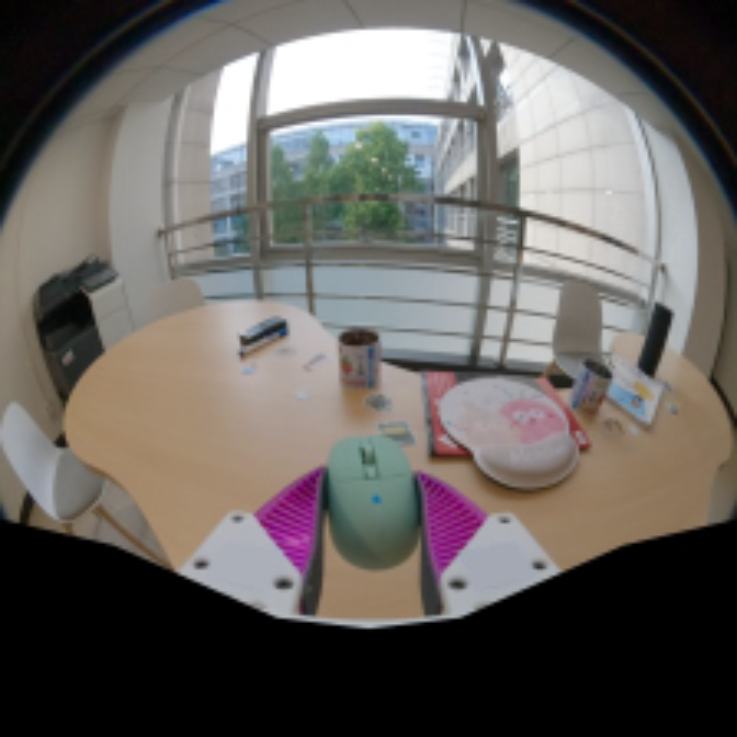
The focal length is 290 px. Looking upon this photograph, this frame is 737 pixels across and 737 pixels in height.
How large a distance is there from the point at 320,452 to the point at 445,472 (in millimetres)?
167

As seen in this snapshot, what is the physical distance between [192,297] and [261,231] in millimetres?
790

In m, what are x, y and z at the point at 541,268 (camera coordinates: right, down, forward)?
(1.101, -0.636, 1.522)

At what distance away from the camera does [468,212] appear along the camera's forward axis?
4.783 ft

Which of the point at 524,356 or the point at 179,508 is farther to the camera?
the point at 524,356

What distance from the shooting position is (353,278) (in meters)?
1.759

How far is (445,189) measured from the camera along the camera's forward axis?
1.425 metres

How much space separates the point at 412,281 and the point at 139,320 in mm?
1693

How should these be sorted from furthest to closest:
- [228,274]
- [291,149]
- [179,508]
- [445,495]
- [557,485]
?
1. [228,274]
2. [291,149]
3. [557,485]
4. [179,508]
5. [445,495]

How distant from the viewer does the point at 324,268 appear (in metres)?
1.753

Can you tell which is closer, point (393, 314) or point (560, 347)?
point (560, 347)

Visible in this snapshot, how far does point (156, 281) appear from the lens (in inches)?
70.39

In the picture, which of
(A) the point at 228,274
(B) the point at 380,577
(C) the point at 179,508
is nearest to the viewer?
(B) the point at 380,577

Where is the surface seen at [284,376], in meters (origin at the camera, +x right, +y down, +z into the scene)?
(-0.162, 0.018, 0.538)

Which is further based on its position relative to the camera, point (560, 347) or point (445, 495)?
point (560, 347)

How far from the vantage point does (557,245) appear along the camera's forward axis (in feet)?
4.607

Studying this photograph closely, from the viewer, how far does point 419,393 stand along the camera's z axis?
0.489 m

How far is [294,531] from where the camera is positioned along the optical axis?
89mm

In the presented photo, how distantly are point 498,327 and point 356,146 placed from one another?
1471 millimetres

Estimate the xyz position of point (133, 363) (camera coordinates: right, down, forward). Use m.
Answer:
(-0.653, -0.011, 0.592)

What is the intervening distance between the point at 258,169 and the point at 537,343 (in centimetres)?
225.4

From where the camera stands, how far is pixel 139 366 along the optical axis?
574 millimetres

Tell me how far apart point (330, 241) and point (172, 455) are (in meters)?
1.628
